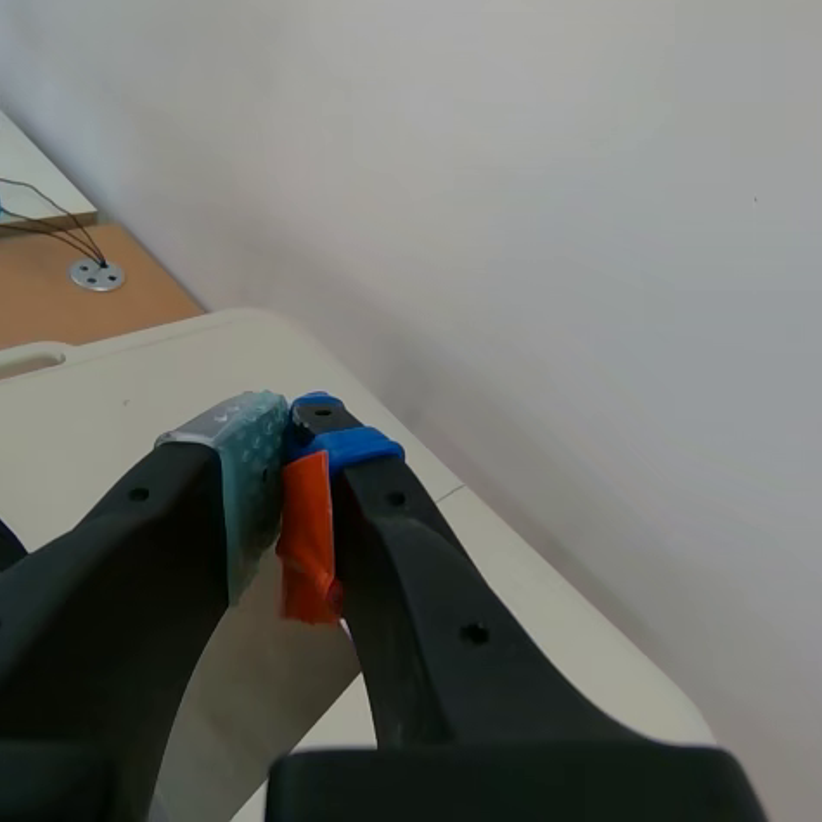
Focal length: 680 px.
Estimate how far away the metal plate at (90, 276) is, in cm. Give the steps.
True span ≈ 7.0 cm
Edges: (70, 274), (122, 274)
Span in the image = 122 - 70 = 52 px
Distance from the camera = focal length × true span / span in the image = 680 × 7.0 / 52 = 91.5 cm
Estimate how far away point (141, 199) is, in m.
1.01
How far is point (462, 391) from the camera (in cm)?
71.4
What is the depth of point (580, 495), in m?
0.66
